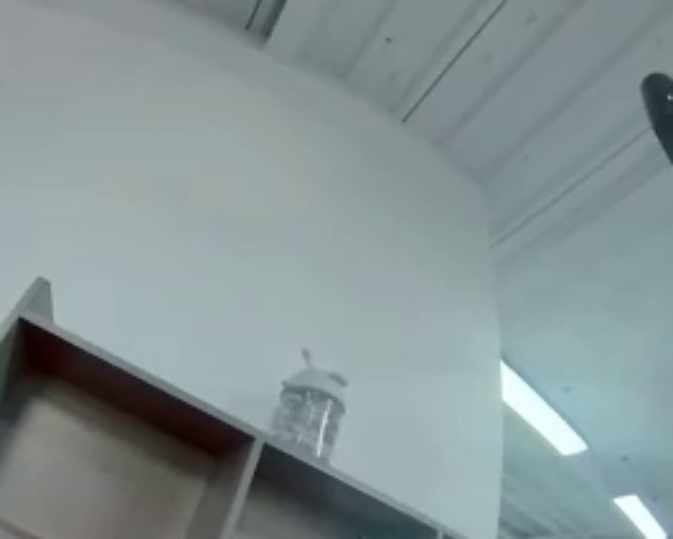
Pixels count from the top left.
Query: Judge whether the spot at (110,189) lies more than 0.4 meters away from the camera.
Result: yes
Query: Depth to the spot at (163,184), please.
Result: around 0.735 meters
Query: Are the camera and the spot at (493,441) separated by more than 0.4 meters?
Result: yes
